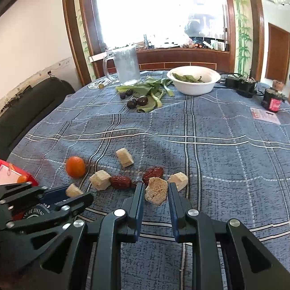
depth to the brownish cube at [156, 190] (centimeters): 11.4
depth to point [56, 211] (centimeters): 9.5
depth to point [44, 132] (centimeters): 33.8
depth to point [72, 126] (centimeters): 31.5
